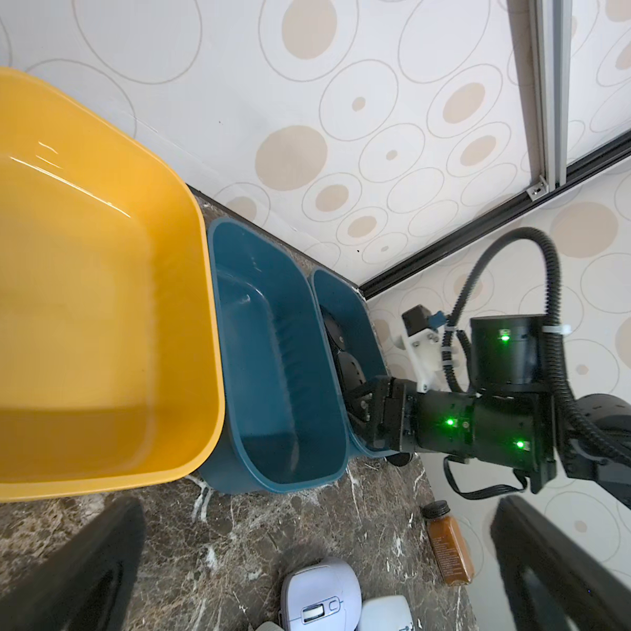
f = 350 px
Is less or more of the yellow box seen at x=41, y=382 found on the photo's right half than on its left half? Less
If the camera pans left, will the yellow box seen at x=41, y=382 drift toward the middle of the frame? Yes
